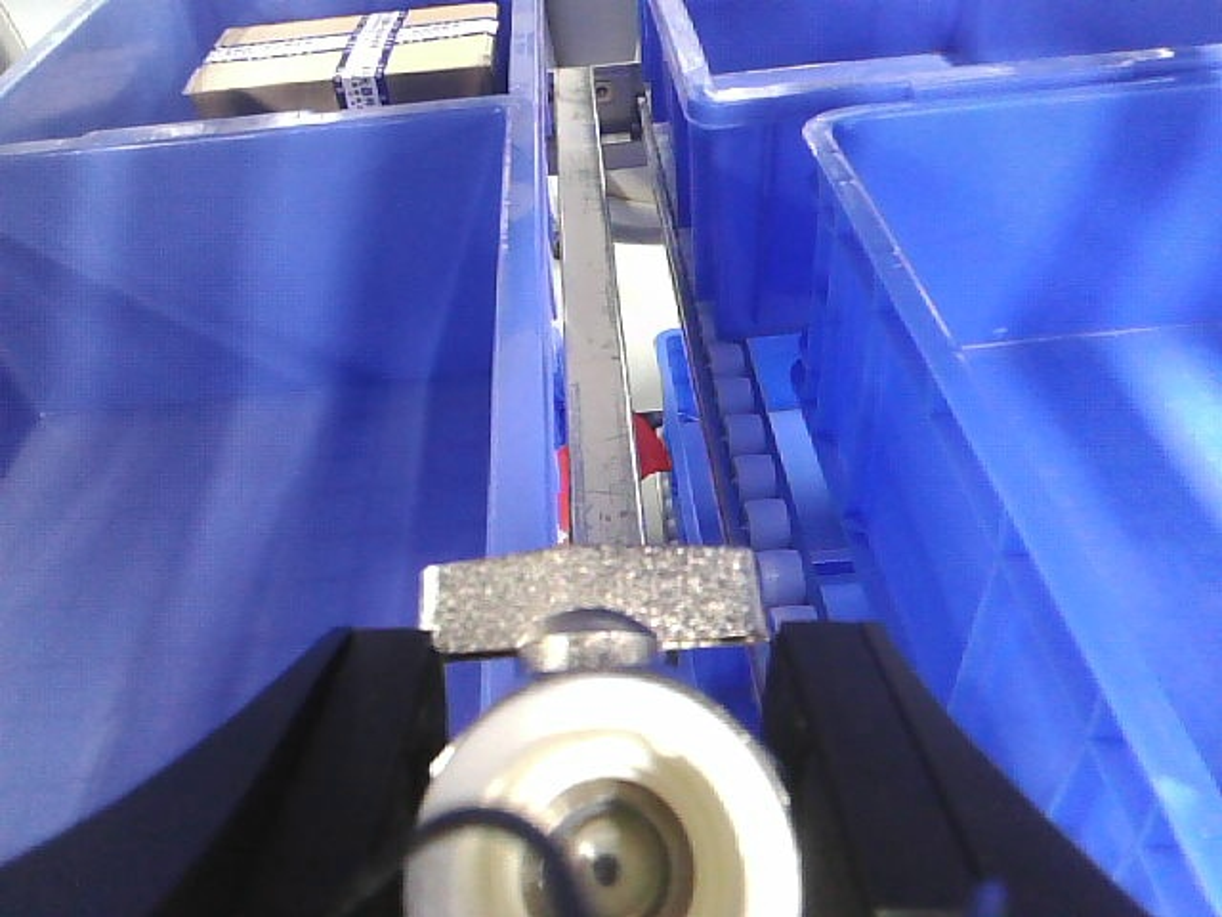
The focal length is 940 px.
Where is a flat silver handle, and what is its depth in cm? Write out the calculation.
Position in the image: (592, 597)
Endpoints: (420, 604), (759, 594)
Span in pixels = √((759 - 420)² + (604 - 594)²) = 339 px
Actual span ≈ 4.1 cm
Distance = focal length · actual span / span in pixels = 940 · 4.1 / 339 = 11.4 cm
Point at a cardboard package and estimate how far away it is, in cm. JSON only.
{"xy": [354, 48], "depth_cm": 74.0}
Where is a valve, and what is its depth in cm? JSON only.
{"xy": [608, 814], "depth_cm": 9.0}
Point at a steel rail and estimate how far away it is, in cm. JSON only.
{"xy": [596, 346], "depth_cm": 59.6}
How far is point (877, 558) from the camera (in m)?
0.457
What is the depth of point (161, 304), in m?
0.536
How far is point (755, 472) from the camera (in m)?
0.512
